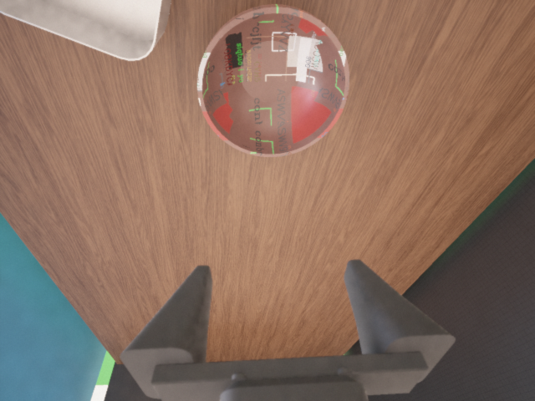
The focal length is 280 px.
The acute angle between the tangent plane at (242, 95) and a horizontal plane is 32°.
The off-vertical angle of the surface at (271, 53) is 90°.
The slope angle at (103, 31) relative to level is 90°.
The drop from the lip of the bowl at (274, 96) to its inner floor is 6.3 centimetres.
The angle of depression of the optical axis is 45°.
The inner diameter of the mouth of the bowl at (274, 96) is 15.7 centimetres.
